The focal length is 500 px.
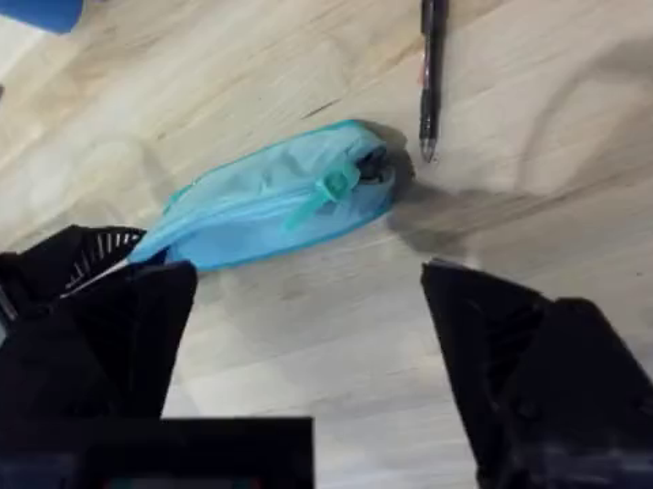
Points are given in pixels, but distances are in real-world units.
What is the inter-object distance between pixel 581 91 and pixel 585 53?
0.075 ft

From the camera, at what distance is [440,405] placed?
392 millimetres

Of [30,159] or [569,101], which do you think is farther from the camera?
[30,159]

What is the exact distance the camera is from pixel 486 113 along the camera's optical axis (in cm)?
34.3

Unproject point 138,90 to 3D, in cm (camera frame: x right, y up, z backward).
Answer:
(-18.7, 15.4, -48.5)

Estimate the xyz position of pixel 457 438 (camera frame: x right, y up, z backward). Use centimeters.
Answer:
(10.1, -14.9, -39.0)

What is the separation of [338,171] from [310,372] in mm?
207

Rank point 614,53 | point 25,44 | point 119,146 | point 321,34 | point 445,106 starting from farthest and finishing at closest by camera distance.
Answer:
point 25,44, point 119,146, point 321,34, point 445,106, point 614,53

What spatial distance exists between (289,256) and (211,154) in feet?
0.399

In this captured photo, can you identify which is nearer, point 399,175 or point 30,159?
point 399,175

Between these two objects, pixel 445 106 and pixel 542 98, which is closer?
pixel 542 98

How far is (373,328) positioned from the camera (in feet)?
1.337

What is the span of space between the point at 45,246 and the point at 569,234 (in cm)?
37.5

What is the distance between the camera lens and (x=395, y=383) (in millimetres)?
406

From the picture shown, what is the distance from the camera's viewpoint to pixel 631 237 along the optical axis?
31.6 cm

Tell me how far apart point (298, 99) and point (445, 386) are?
256mm

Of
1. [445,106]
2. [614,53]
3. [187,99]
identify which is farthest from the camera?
[187,99]

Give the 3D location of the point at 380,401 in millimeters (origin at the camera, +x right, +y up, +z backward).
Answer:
(44, -130, -415)

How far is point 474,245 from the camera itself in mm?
360

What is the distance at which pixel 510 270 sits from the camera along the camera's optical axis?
35.2cm

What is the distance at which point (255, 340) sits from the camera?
46.6 cm

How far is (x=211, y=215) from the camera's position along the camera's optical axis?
0.370 metres

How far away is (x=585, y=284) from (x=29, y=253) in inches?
15.64
